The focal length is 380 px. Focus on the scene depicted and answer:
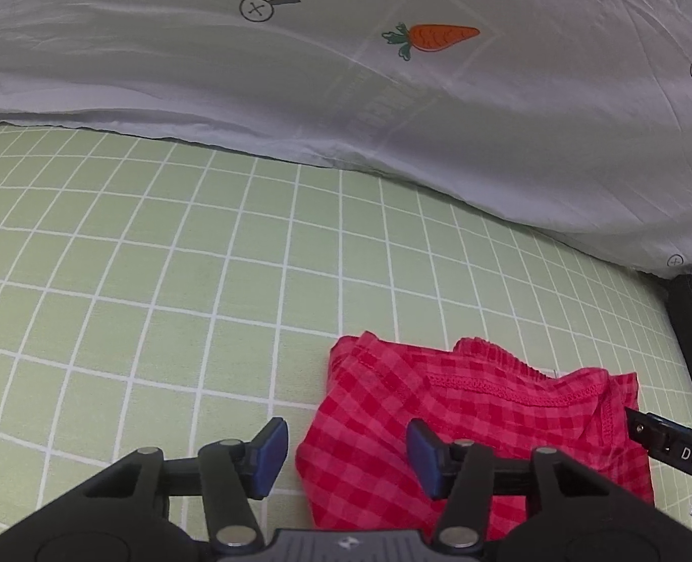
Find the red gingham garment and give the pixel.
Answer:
(474, 425)

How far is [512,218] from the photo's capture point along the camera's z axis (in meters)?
0.365

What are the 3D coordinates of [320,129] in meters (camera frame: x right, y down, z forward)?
(-0.023, -0.139, 0.323)

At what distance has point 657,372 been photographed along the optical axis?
33.6 cm

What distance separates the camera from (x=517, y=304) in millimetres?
299

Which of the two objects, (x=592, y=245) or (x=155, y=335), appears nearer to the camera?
(x=155, y=335)

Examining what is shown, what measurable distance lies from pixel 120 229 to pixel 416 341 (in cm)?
21.1

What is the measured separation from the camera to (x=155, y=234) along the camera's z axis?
8.90 inches

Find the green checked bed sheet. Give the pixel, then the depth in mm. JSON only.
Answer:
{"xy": [146, 284], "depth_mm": 201}

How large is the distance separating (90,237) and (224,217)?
0.096 meters

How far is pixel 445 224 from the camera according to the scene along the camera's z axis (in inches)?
13.16

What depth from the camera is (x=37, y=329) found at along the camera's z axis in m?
0.159

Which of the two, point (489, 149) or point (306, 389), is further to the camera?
point (489, 149)

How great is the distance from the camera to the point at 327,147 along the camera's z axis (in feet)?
1.060

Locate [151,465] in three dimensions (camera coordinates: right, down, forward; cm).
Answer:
(-4.9, 4.4, 7.7)

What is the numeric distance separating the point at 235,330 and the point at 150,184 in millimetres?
144

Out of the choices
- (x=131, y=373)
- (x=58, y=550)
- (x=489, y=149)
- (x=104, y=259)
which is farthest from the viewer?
(x=489, y=149)

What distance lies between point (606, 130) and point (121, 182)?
1.390 ft

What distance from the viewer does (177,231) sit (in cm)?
23.3
